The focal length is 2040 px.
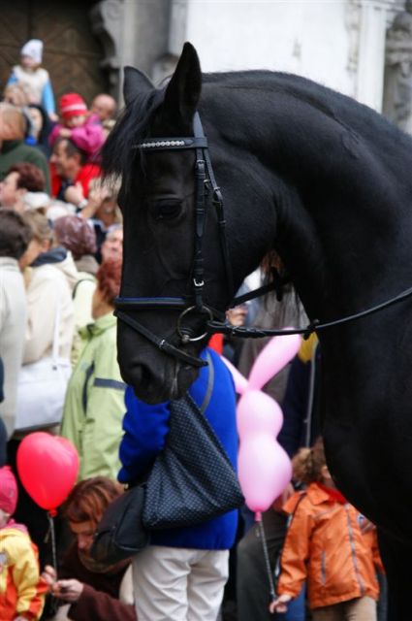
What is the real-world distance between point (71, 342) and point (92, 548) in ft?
10.9

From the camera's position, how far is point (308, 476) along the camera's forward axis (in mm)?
10746

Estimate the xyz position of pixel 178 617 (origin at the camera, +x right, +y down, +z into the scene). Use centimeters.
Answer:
(-12, 134, 888)

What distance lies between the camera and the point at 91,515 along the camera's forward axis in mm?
10173

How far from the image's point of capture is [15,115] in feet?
51.1

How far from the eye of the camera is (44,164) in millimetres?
15744

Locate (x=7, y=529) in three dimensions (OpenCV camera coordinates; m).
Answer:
(-0.96, 1.06, 9.89)

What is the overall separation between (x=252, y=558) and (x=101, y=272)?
1.79 meters

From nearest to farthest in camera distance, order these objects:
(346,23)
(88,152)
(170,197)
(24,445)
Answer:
(170,197) → (24,445) → (88,152) → (346,23)

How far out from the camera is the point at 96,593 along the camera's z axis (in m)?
9.79

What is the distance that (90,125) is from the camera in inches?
679

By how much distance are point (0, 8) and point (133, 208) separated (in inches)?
571

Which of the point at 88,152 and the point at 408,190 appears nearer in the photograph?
the point at 408,190

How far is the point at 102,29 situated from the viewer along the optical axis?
2094 cm

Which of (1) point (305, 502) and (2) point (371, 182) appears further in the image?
(1) point (305, 502)

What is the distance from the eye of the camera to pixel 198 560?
9067 millimetres

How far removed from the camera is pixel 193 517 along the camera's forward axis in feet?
28.5

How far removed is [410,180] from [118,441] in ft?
14.8

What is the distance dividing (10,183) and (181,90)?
26.1 ft

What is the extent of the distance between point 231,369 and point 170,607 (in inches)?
94.9

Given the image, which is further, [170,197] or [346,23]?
[346,23]

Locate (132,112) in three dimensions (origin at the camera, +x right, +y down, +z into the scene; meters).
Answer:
(-0.24, -0.64, 6.59)

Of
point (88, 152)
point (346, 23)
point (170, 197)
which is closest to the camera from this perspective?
point (170, 197)
